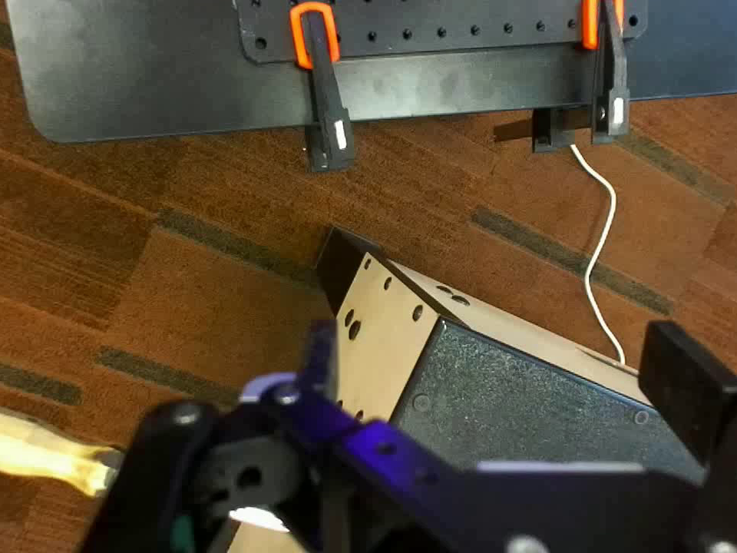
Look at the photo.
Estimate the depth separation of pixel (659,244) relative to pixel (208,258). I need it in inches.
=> 7.9 inches
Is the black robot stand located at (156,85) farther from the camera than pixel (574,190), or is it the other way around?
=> Pixel (574,190)
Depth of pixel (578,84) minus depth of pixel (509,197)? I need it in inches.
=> -33.1 inches
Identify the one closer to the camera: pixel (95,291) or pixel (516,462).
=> Pixel (516,462)
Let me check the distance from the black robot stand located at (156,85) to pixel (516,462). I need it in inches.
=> 14.7 inches
